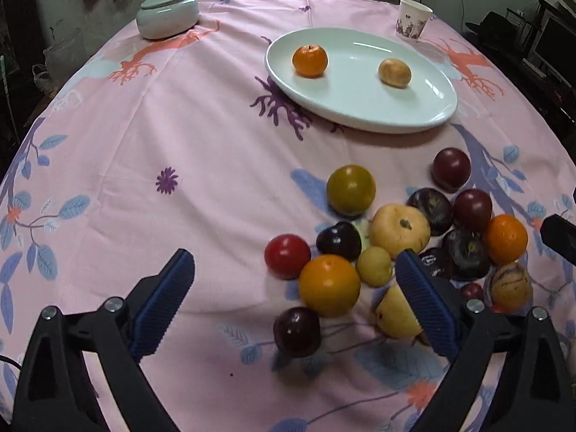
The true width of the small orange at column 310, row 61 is 1.8 in.
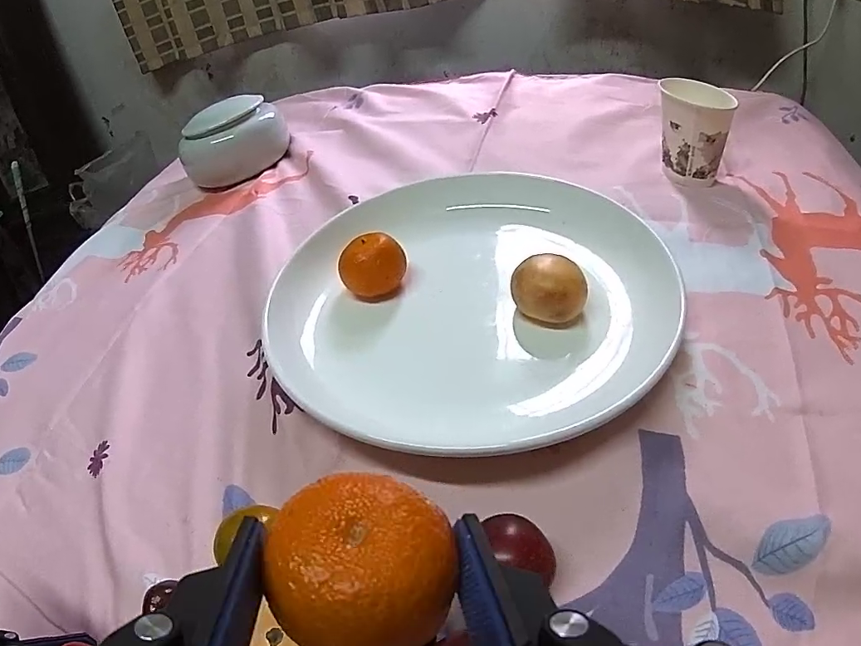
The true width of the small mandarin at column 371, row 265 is 1.8 in.
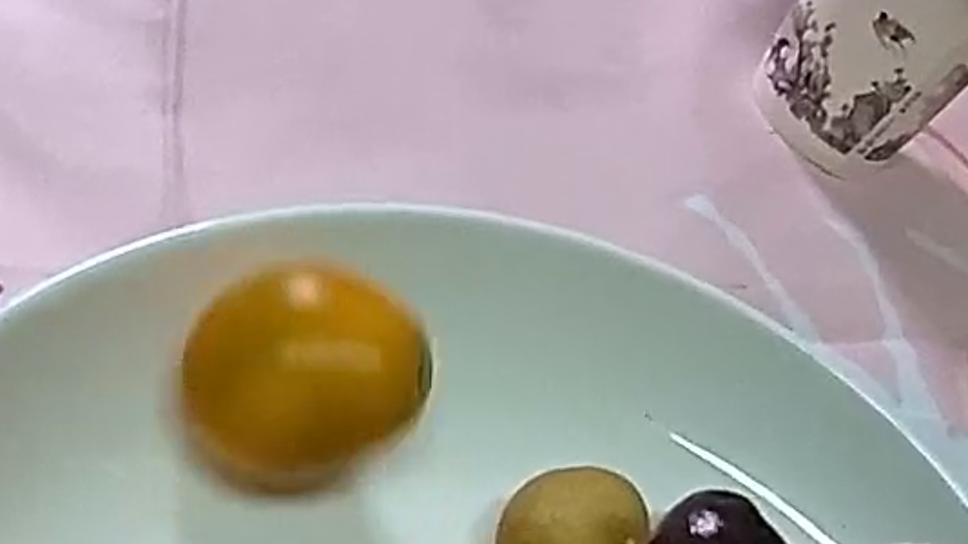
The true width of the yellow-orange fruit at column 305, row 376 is 1.7 in.
